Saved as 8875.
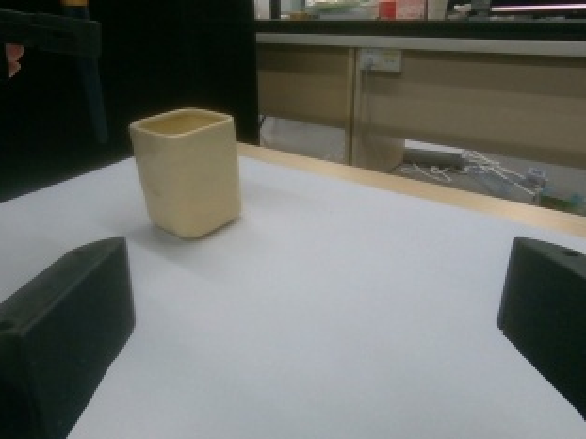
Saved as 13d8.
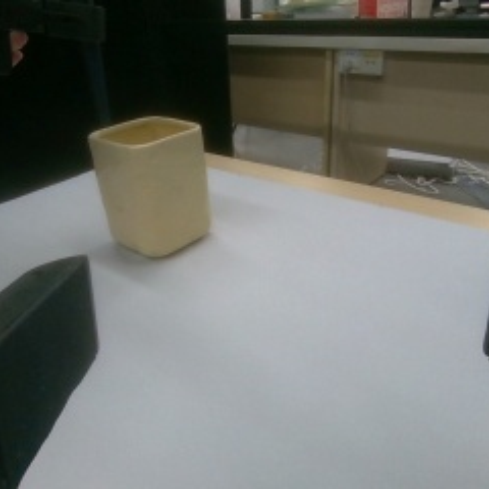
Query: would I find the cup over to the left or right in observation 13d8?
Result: left
